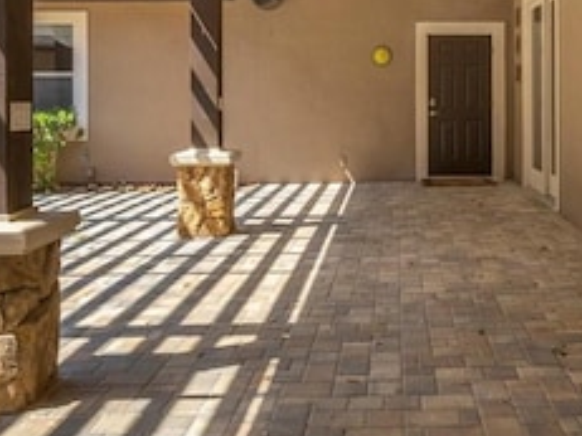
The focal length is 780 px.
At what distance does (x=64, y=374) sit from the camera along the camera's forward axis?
11.5ft

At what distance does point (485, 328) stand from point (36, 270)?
6.58 feet

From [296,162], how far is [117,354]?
6204mm

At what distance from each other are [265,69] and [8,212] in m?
6.72

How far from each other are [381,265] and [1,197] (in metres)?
2.71

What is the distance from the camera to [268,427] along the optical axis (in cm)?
284

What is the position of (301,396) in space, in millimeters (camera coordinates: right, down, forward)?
(58, 657, 3090)

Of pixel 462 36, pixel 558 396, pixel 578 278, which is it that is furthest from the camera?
pixel 462 36

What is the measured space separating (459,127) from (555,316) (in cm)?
589

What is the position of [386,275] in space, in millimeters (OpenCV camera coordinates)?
(617, 348, 4945)

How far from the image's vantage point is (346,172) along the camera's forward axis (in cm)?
968

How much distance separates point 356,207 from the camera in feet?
25.3

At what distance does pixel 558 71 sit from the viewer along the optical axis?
6.79 metres

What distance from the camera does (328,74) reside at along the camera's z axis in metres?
9.50

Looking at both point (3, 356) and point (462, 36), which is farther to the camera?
point (462, 36)

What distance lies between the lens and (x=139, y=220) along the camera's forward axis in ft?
24.6

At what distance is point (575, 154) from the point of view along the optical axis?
6.22 m

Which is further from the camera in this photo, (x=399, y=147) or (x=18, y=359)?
(x=399, y=147)

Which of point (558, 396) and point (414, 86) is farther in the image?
point (414, 86)

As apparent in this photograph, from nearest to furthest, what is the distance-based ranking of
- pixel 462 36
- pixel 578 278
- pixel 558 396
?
pixel 558 396, pixel 578 278, pixel 462 36

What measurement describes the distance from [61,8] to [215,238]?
5.36 metres

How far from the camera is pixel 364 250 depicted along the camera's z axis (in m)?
5.72

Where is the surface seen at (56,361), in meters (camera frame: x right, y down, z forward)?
(-0.90, 0.55, 3.40)
